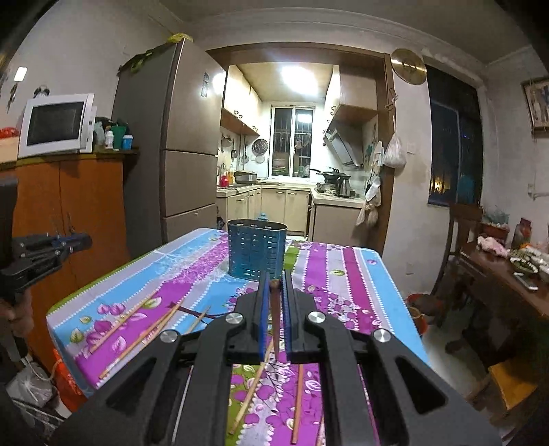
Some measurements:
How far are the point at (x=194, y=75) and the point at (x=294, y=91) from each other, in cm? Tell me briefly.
Measured in 3D, the distance from the point at (x=194, y=75) to the point at (x=294, y=91) is 244.0cm.
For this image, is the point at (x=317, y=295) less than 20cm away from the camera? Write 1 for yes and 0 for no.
0
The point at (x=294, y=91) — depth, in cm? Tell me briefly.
Looking through the camera, the point at (x=294, y=91) is about 288.3cm away.
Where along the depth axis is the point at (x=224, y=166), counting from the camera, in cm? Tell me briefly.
The camera is separated from the point at (x=224, y=166) by 296.1cm.
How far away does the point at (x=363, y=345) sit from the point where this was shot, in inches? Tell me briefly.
From the lens, the point at (x=363, y=345) is about 2.6in away.
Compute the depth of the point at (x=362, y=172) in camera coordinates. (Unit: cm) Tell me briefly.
Along the camera's viewing axis, the point at (x=362, y=172) is 227.6cm out.
